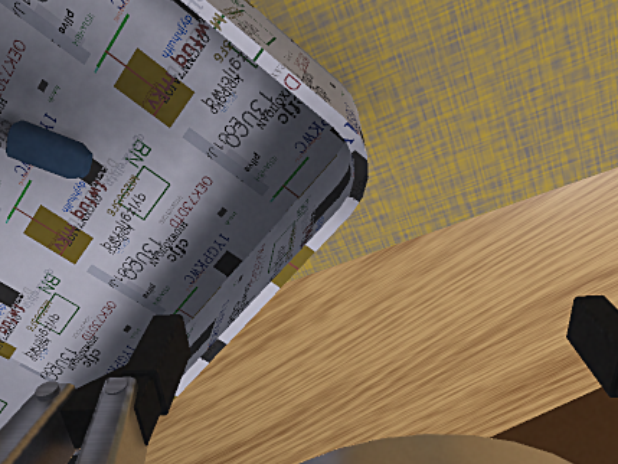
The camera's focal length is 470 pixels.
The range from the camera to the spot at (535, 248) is 25.5 cm.
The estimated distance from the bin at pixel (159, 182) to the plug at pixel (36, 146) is 5.6 cm.
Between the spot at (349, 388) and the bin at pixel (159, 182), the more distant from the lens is the spot at (349, 388).
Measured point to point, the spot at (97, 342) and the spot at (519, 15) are 28.8 cm apart.
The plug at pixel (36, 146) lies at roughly 22.2 cm from the camera.
